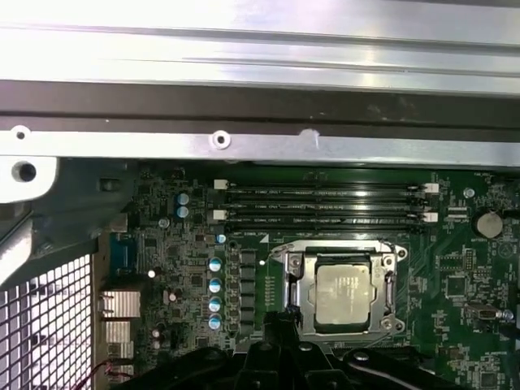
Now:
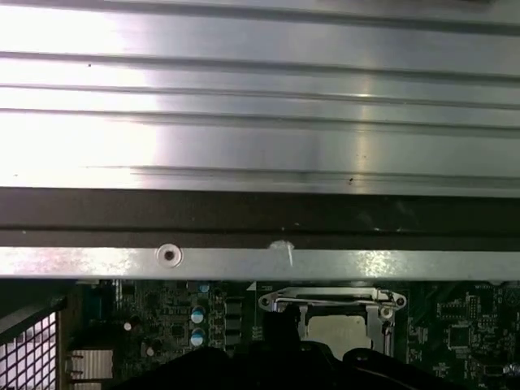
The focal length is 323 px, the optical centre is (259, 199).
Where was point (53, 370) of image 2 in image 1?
[88, 307]
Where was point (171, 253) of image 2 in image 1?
[222, 138]
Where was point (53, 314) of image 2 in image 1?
[87, 255]
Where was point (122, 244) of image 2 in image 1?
[184, 131]
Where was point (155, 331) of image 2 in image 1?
[176, 280]
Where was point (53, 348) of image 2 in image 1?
[88, 286]
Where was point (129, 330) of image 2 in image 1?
[153, 277]
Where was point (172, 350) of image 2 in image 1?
[192, 298]
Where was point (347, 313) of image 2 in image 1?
[352, 263]
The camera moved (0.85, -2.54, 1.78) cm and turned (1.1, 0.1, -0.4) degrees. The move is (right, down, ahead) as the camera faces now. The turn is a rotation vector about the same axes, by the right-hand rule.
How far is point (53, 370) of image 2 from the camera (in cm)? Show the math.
In image 1: (88, 307)
Lens distortion: small
Corrected for the turn = (88, 307) rotated by (-1.1, -0.1, 0.4) degrees = (85, 313)
Shift in y = 313 - 370 = -57 px
Pixels from centre = 313 - 199 = 114 px
Depth = (focal length * move down - pixels from centre * move ahead) / shift = (323 * (-2.54) - 114 * 1.78) / (-57) = (-820.42 - 202.92) / (-57) = -1023.34 / (-57) = 18.0 cm
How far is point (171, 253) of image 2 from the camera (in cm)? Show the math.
In image 1: (222, 138)
Lens distortion: small
Corrected for the turn = (222, 138) rotated by (-1.1, -0.1, 0.4) degrees = (222, 144)
Shift in y = 144 - 253 = -109 px
Pixels from centre = 144 - 199 = -55 px
Depth = (focal length * move down - pixels from centre * move ahead) / shift = (323 * (-2.54) - (-55) * 1.78) / (-109) = (-820.42 - (-97.9)) / (-109) = -722.52 / (-109) = 6.6 cm
